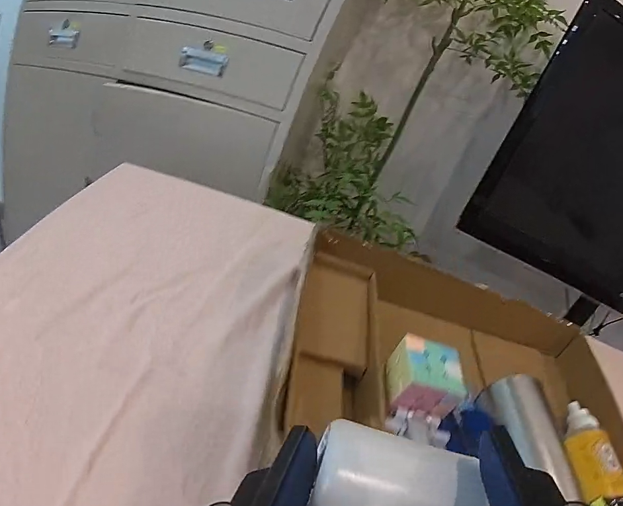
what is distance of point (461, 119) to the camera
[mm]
1049mm
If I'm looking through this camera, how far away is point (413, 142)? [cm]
112.7cm
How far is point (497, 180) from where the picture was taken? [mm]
852mm
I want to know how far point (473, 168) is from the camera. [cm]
110.8cm
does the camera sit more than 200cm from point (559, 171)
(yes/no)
no
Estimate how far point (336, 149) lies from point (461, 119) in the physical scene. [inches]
14.3in
